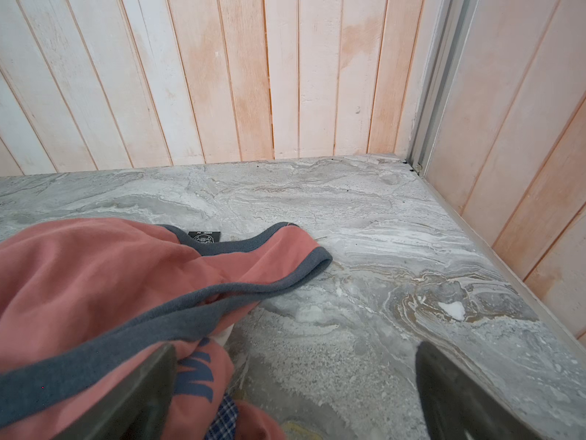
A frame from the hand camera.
the surface at x=115, y=137 or the surface at x=408, y=388 nearer camera: The surface at x=408, y=388.
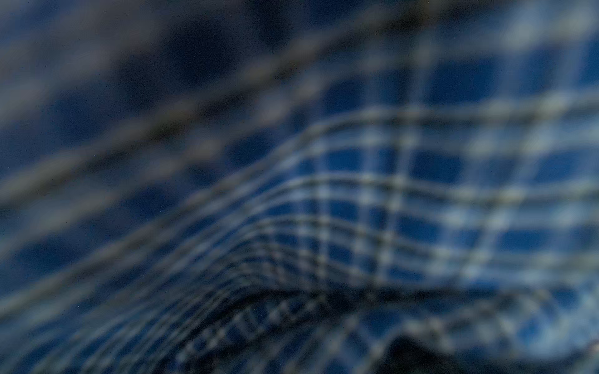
the surface at x=344, y=338 or the surface at x=218, y=354 nearer camera: The surface at x=344, y=338.
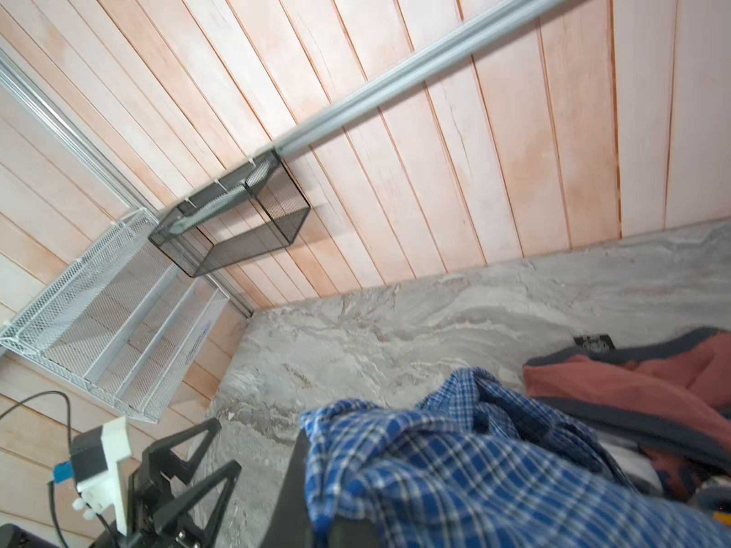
the surface at x=143, y=184 or the surface at x=199, y=134 nearer camera: The surface at x=199, y=134.
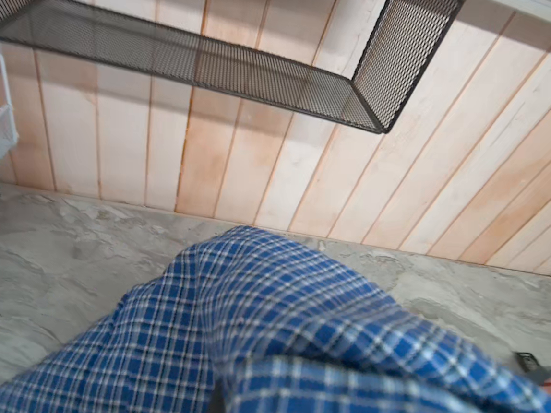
the surface at x=140, y=230 or the surface at x=276, y=29 nearer camera: The surface at x=276, y=29.
